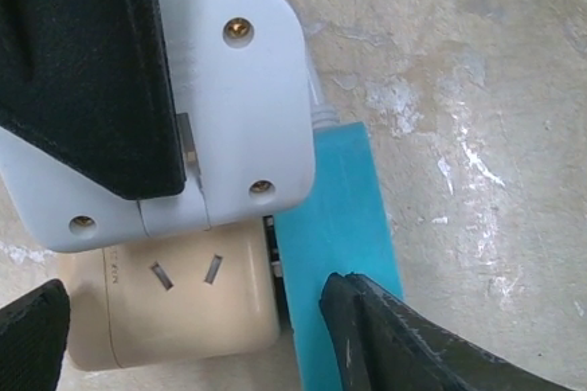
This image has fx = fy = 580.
<question>Ranking the objects by how close they appear to the image's bottom edge, closest first, does the teal power strip located at (332, 233) rank above the white plug located at (169, 294)?
A: no
B: yes</question>
<answer>A: no</answer>
<question>If each object's y is its pixel distance from the top edge of the image, which is nearer zero, the teal power strip located at (332, 233) or the white plug located at (169, 294)?
A: the white plug
B: the teal power strip</question>
<answer>B: the teal power strip</answer>
<question>If I poke the left side of the teal power strip located at (332, 233), as seen in the image, does it move closer to the white plug located at (169, 294)?
A: no
B: yes</question>
<answer>A: no</answer>
<question>Which direction, right or left from the camera's perspective, does the white plug located at (169, 294) travel if someone pushes it directly away from the teal power strip located at (332, 233)?
A: left
B: right</question>
<answer>A: left</answer>
